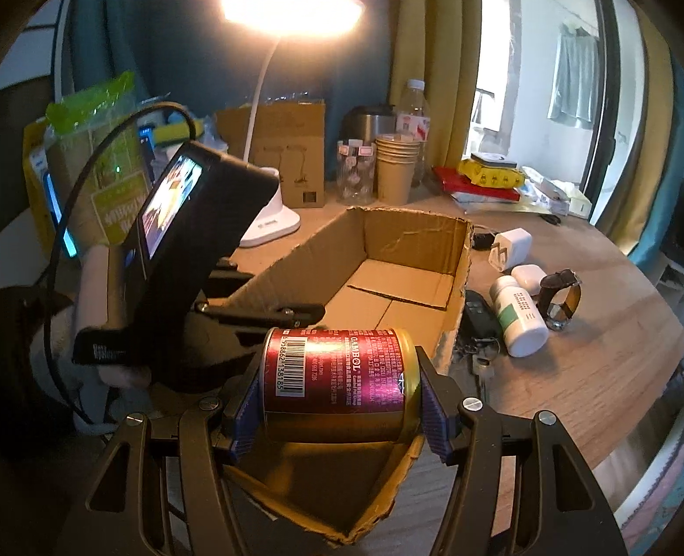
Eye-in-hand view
A string stretched from the spot at (x=545, y=208) to the red can at (x=339, y=379) would measure 624 mm.
The photo places the red can at (x=339, y=379) at a depth of 94 mm.
Measured from the camera, the spot at (x=154, y=114) is 358 mm away.
Compared with the spot at (x=519, y=421), the spot at (x=246, y=160) is farther from the lens by 269 mm.
